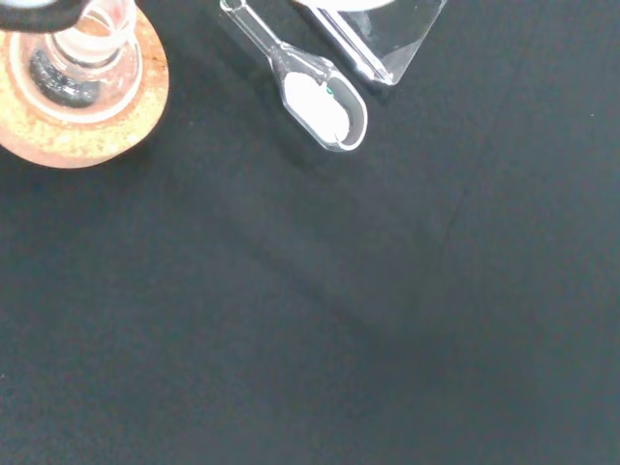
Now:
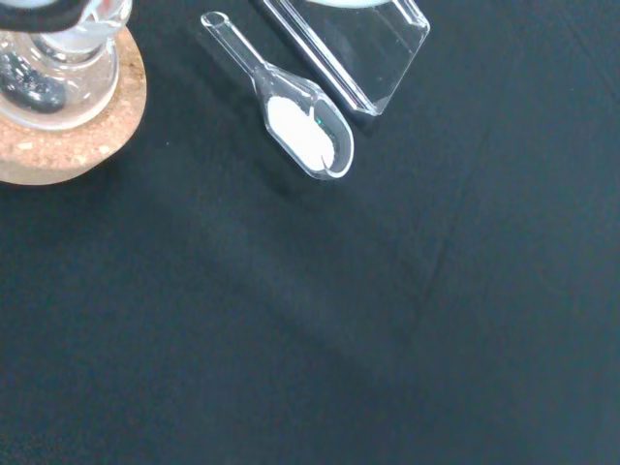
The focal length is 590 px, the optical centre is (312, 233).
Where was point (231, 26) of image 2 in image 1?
[248, 10]
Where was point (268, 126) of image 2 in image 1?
[285, 102]
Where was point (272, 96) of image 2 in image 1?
[289, 72]
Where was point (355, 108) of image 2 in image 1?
[371, 77]
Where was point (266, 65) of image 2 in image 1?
[282, 45]
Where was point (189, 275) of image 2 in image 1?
[212, 244]
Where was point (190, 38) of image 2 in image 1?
[211, 20]
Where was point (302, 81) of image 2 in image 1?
[317, 59]
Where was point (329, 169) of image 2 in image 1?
[343, 142]
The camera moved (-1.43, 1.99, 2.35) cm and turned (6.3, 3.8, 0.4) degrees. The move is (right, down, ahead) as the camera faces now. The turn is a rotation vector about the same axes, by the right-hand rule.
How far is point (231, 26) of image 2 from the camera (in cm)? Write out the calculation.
Same point in image 1: (248, 10)
Lens distortion: small
Corrected for the turn = (248, 10) rotated by (-6.3, -3.8, -0.4) degrees = (210, 80)
Parallax in y = 80 - 26 = 54 px
Pixels from centre = 80 - 233 = -153 px
Depth = (focal length × move down - pixels from centre × move ahead) / parallax = (590 × 1.99 - (-153) × 2.35) / 54 = (1174.1 - (-359.55)) / 54 = 1533.65 / 54 = 28.4 cm
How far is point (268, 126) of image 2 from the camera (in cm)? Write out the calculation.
Same point in image 1: (285, 102)
Lens distortion: small
Corrected for the turn = (285, 102) rotated by (-6.3, -3.8, -0.4) degrees = (246, 169)
Parallax in y = 169 - 126 = 43 px
Pixels from centre = 169 - 233 = -64 px
Depth = (focal length × move down - pixels from centre × move ahead) / parallax = (590 × 1.99 - (-64) × 2.35) / 43 = (1174.1 - (-150.4)) / 43 = 1324.5 / 43 = 30.8 cm
